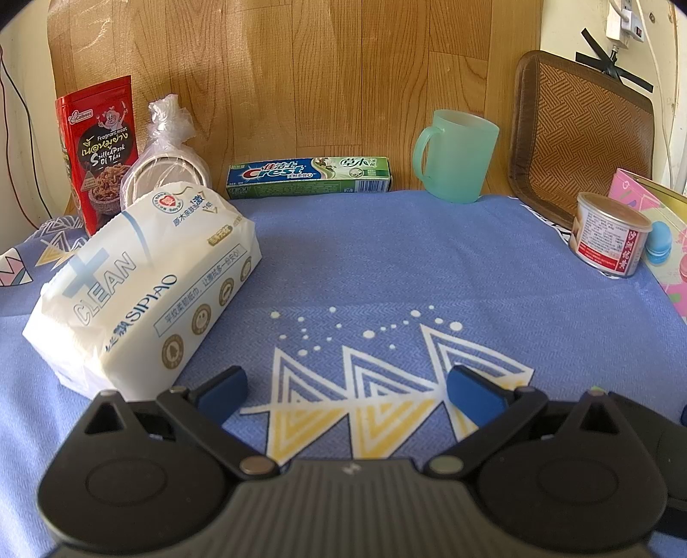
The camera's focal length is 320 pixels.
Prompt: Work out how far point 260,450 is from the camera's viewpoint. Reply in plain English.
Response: Point 260,450 has a depth from the camera of 121mm.

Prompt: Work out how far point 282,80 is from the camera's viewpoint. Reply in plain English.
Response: Point 282,80 has a depth from the camera of 345mm.

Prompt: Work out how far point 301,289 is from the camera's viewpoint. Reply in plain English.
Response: Point 301,289 has a depth from the camera of 210mm.

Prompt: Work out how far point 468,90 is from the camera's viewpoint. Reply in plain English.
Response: Point 468,90 has a depth from the camera of 360mm.

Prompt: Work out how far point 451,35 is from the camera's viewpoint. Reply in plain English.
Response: Point 451,35 has a depth from the camera of 307mm.

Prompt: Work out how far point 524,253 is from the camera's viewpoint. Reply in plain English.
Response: Point 524,253 has a depth from the camera of 252mm.

